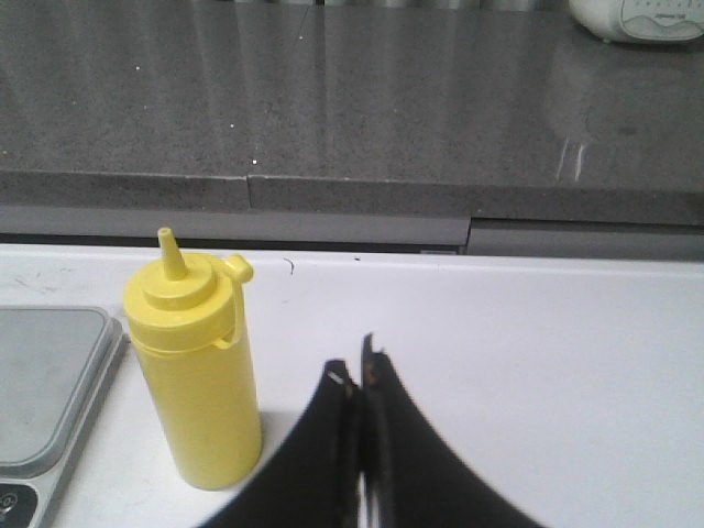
### What is the fingertip distance to the bottle seen at (184, 299)? Roughly is fine. Tell me briefly.
My estimate: 18 centimeters.

